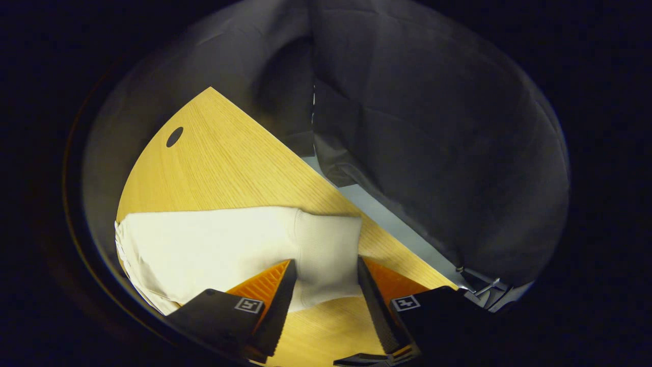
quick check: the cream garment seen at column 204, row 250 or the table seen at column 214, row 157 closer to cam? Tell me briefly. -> Closer: the cream garment
